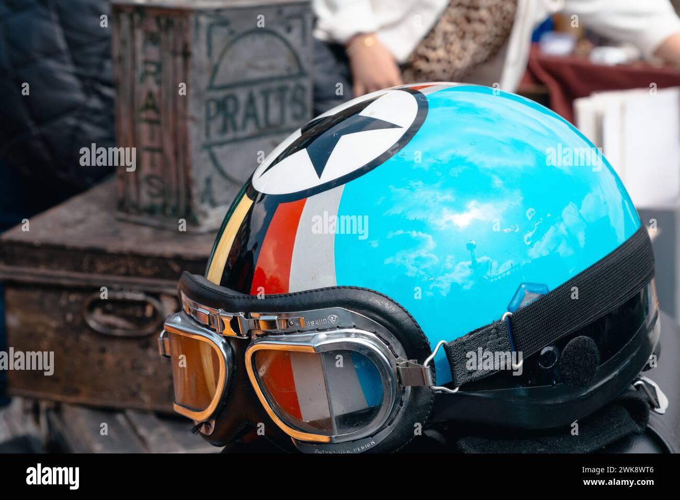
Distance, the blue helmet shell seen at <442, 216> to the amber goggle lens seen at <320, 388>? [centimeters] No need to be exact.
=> 12 centimeters.
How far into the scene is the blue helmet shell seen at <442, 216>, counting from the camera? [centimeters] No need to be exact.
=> 66 centimeters.
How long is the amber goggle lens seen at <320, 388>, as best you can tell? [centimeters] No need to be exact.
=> 7 centimeters.
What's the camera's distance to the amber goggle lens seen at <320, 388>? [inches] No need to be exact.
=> 26 inches.
